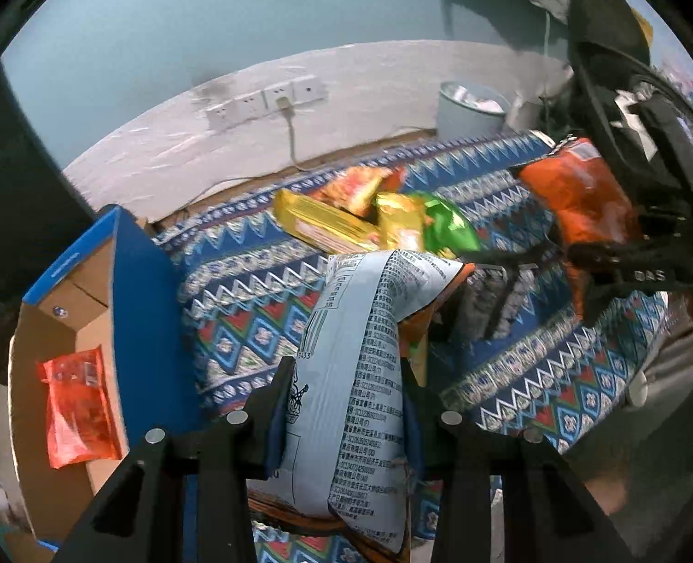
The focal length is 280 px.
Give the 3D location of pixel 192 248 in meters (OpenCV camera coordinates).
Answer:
(-0.181, -0.040, 0.296)

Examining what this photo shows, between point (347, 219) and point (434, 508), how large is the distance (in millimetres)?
267

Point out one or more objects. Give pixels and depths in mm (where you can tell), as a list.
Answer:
- pale bin (468, 110): 648 mm
- pale blue snack bag (358, 368): 85 mm
- red packet (79, 404)
- patterned table (252, 303): 260 mm
- red-orange pack (358, 188): 263 mm
- dark chair (643, 96)

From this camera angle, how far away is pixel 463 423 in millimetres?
70

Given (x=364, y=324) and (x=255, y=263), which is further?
(x=255, y=263)

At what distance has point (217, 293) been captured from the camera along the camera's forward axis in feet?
0.85

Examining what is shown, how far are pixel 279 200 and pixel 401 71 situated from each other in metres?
0.78

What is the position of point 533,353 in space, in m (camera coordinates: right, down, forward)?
(0.186, 0.069, 0.229)

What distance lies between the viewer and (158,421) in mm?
140

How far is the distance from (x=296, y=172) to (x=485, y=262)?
0.85 meters

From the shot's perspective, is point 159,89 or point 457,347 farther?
point 159,89

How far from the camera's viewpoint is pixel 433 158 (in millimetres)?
350

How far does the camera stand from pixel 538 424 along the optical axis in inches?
7.07

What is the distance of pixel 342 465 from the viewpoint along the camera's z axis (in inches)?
2.77

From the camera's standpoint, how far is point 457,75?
76.3 cm

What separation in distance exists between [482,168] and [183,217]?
923mm

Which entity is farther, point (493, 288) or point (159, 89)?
point (159, 89)

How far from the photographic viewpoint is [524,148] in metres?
0.36
